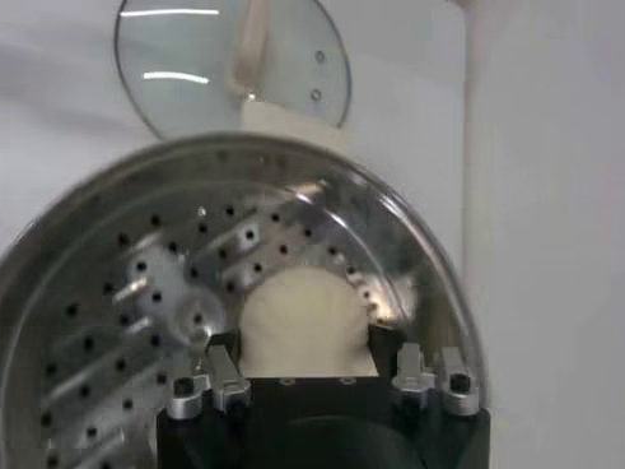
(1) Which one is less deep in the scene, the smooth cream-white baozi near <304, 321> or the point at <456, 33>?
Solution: smooth cream-white baozi near <304, 321>
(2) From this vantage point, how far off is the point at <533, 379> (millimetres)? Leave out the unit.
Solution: 460
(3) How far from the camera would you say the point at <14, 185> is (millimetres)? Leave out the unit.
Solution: 386
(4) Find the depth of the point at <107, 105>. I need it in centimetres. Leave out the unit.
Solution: 43.5
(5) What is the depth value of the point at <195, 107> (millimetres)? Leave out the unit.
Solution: 471
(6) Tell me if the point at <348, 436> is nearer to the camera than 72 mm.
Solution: no
